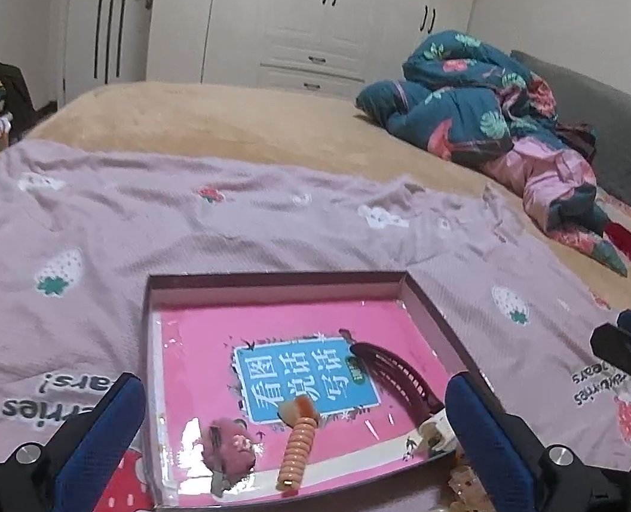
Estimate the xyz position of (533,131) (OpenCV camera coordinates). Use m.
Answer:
(0.738, -0.427, 1.034)

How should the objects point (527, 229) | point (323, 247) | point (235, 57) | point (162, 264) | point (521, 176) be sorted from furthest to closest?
point (235, 57) > point (521, 176) > point (527, 229) > point (323, 247) > point (162, 264)

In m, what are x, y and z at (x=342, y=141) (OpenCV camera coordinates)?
(0.081, -0.335, 1.037)

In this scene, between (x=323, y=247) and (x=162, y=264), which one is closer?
(x=162, y=264)

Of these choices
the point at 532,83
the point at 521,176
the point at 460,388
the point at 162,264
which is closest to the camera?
the point at 460,388

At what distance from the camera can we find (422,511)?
0.230 m

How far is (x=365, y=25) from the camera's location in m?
2.315

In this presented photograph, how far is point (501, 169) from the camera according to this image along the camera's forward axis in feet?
3.538

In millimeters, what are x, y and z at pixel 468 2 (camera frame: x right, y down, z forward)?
(1278, -2092, 2306)

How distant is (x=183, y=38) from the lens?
2.069 m

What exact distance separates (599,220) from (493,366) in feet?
2.846

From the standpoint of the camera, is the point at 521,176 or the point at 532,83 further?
the point at 532,83

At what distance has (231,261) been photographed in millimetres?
423

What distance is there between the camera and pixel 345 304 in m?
0.423

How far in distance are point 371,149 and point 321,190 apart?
45.6 cm

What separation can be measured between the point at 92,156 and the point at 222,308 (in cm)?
43.7

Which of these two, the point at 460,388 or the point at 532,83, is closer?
the point at 460,388

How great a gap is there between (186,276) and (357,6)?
2654 millimetres

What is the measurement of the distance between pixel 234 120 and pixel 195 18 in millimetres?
1674

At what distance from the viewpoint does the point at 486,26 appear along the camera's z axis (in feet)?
7.390

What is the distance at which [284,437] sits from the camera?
0.266 m

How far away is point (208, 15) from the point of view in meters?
2.019

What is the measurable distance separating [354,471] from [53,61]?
350.0 cm
